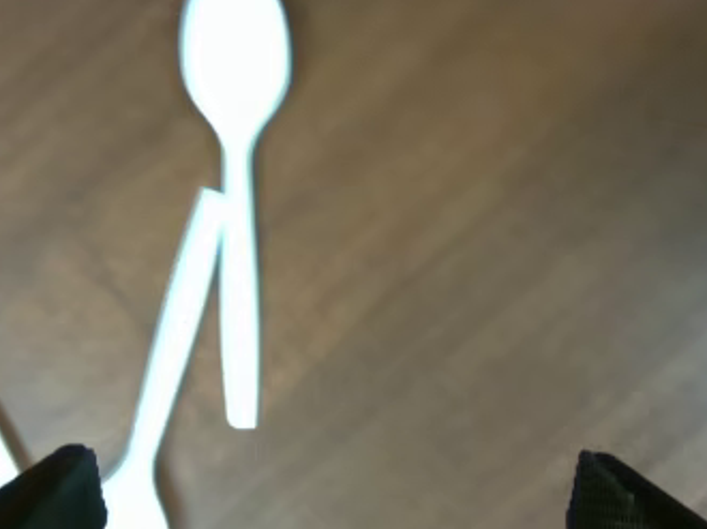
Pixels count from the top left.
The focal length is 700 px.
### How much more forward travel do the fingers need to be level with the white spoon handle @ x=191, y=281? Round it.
Approximately 6in.

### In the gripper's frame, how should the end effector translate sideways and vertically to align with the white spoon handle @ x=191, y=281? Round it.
Left 2in / down 2in.

